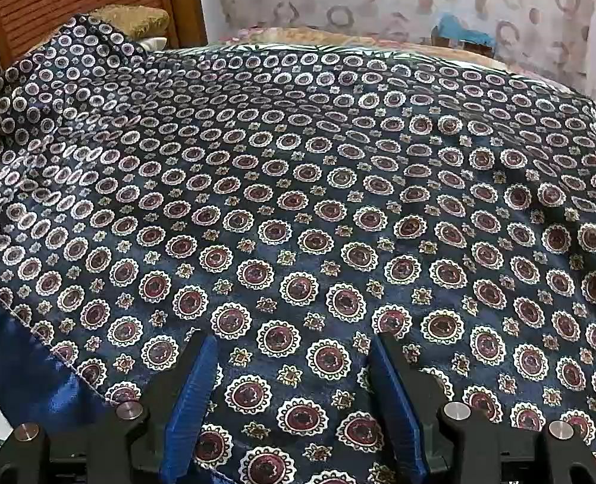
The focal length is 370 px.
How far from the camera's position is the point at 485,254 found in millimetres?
162

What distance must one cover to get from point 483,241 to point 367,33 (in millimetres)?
2213

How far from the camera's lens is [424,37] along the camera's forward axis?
1.859 meters

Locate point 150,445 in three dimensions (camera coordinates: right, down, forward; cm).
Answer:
(-3.1, 4.3, 6.6)

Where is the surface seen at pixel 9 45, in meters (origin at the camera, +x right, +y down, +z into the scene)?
(-0.771, -0.531, 0.671)

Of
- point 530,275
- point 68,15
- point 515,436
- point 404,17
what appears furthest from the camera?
point 404,17

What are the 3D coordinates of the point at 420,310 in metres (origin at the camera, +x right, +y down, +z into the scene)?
(0.050, 0.028, 0.144)

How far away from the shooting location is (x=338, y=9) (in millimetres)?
1908

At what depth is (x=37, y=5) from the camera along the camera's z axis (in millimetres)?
699

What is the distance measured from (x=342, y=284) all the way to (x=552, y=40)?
2280mm

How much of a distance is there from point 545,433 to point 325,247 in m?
0.127

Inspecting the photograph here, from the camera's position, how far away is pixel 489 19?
5.323 feet

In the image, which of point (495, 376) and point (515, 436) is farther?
point (495, 376)

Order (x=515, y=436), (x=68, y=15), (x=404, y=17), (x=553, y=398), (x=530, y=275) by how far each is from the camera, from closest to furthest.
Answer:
(x=515, y=436) → (x=553, y=398) → (x=530, y=275) → (x=68, y=15) → (x=404, y=17)

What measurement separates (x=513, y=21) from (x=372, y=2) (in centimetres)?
82.5

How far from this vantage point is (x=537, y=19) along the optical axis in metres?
1.483

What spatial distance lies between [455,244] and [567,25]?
225.2 cm

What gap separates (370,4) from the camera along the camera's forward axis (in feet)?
5.995

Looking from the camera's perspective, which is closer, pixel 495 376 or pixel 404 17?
pixel 495 376

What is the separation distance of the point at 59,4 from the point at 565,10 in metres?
2.332

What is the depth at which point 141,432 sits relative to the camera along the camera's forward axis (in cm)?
6.9

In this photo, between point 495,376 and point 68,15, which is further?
point 68,15

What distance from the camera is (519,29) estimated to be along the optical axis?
5.159ft
